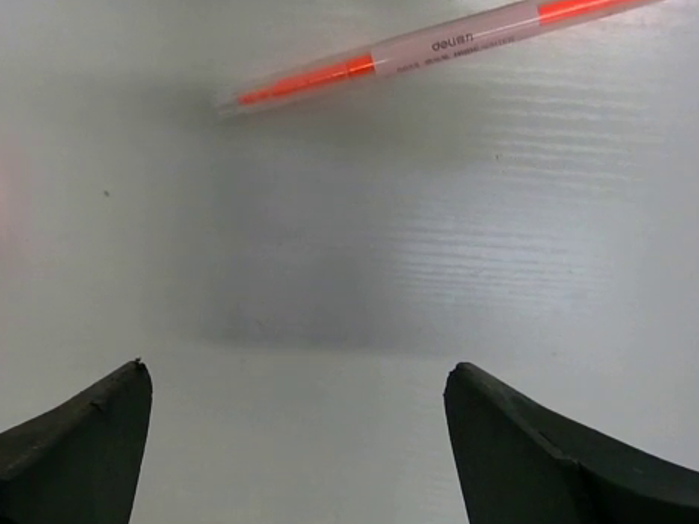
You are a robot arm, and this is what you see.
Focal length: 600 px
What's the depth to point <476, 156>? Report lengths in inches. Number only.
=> 7.8
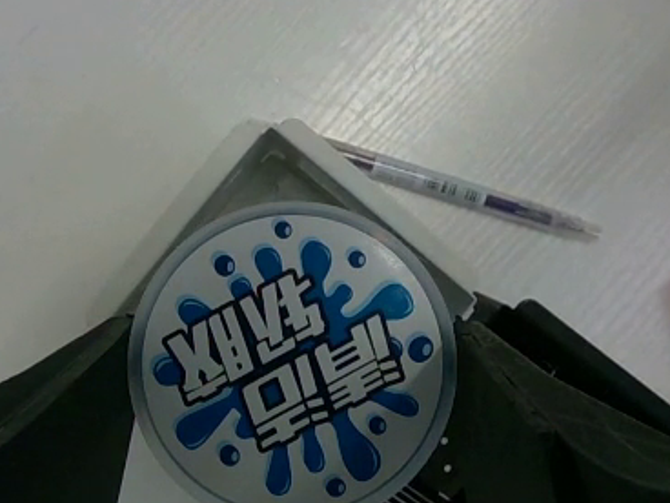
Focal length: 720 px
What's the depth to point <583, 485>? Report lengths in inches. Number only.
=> 2.9
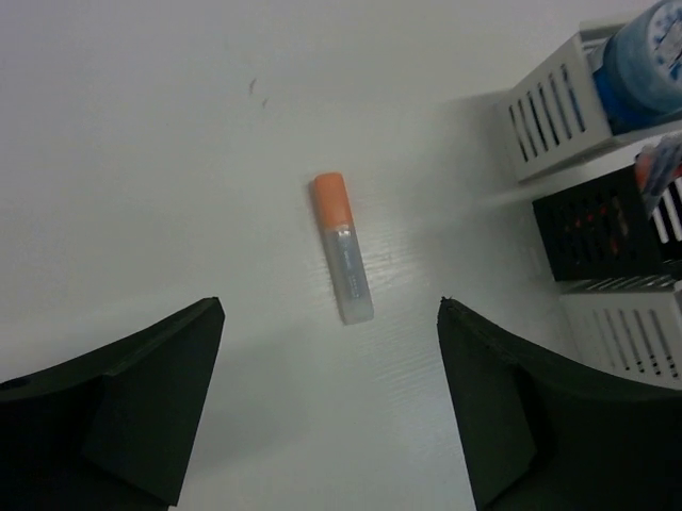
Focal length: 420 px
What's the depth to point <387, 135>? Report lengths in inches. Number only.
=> 13.8
